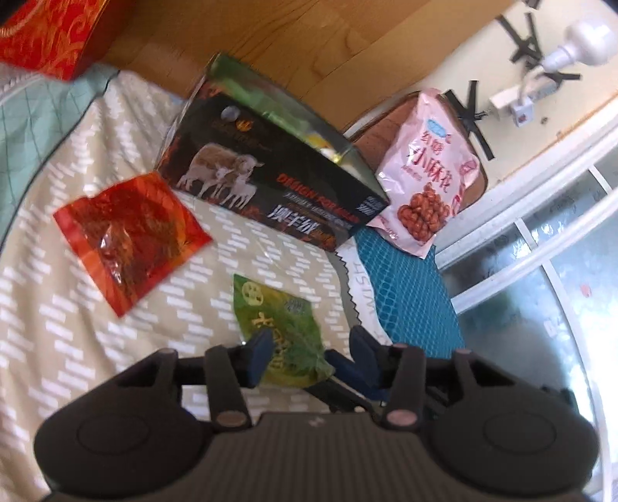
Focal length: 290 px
the large pink snack bag at (429, 173) z distance from camera:
38.6 cm.
farther item, the open black tin box at (270, 181) vs the red snack packet at (128, 235):
The open black tin box.
deeper of the surface at (110, 97) and the surface at (143, 316):
The surface at (110, 97).
